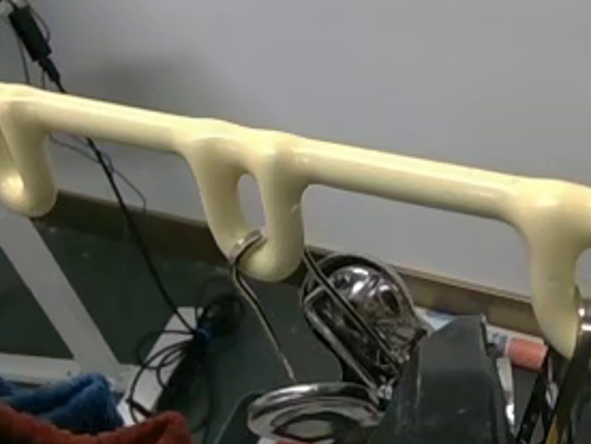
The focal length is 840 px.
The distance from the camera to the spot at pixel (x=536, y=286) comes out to 76 millimeters.
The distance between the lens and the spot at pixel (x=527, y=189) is 75 millimeters.
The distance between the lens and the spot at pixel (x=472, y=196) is 79 millimeters.
